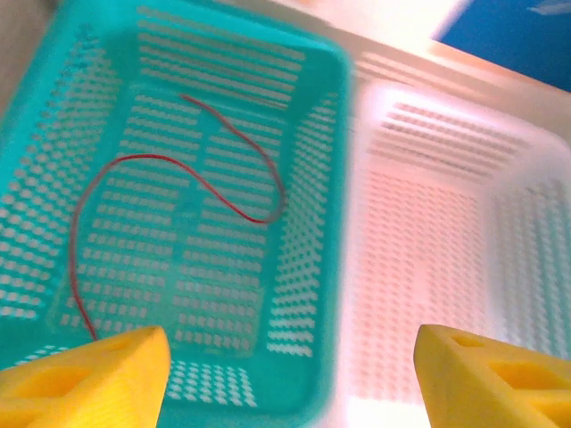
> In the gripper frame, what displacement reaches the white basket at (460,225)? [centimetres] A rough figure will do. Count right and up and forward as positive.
22, -13, 32
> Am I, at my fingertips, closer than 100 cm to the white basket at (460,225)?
yes
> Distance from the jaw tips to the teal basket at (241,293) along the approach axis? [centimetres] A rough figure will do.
21
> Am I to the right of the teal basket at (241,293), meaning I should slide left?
yes
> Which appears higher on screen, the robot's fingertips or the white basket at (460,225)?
the white basket at (460,225)
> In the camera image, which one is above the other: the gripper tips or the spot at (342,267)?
the spot at (342,267)
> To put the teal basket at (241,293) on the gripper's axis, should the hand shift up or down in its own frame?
down
